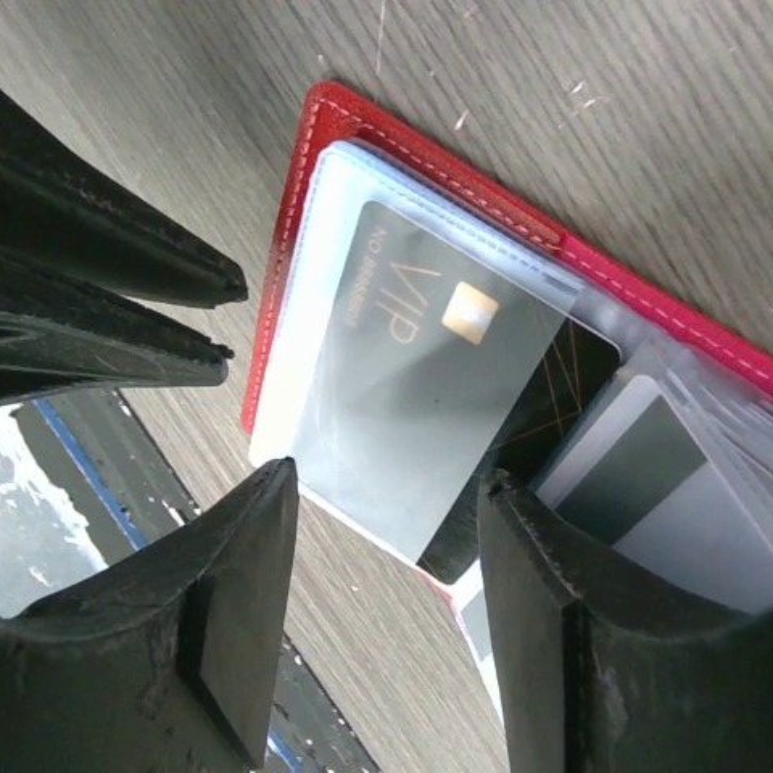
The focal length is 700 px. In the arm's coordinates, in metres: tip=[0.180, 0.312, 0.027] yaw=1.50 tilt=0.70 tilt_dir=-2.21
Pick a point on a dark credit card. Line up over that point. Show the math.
Dark credit card: at (461, 374)
Where the gripper would land: (408, 460)
Offset right in the image ~ 0.012 m
Offset up in the image ~ 0.026 m
Image right, in the arm's axes = (cos(yaw), sin(yaw)) = (cos(1.50), sin(1.50)) = (0.071, 0.997)
Image up, in the arm's axes = (-sin(yaw), cos(yaw)) = (-0.997, 0.071)
Move = offset right * image right + offset up * image up = 0.012 * (0.071, 0.997) + 0.026 * (-0.997, 0.071) = (-0.025, 0.014) m
Goal = tip + move = (0.180, 0.312) + (-0.025, 0.014) = (0.155, 0.326) m
Length of the move = sqrt((-0.025)**2 + 0.014**2) = 0.029 m
Already lined up (within 0.02 m)? 0.029 >= 0.02, so no
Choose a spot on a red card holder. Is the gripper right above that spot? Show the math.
Red card holder: at (343, 116)
Where the gripper would land: (408, 460)
Offset right in the image ~ -0.019 m
Offset up in the image ~ 0.070 m
Image right, in the arm's axes = (cos(yaw), sin(yaw)) = (cos(1.50), sin(1.50)) = (0.071, 0.997)
Image up, in the arm's axes = (-sin(yaw), cos(yaw)) = (-0.997, 0.071)
Move = offset right * image right + offset up * image up = -0.019 * (0.071, 0.997) + 0.070 * (-0.997, 0.071) = (-0.071, -0.014) m
Goal = tip + move = (0.180, 0.312) + (-0.071, -0.014) = (0.109, 0.298) m
Length of the move = sqrt((-0.071)**2 + (-0.014)**2) = 0.072 m
Lined up (within 0.02 m)? 0.072 >= 0.02, so no
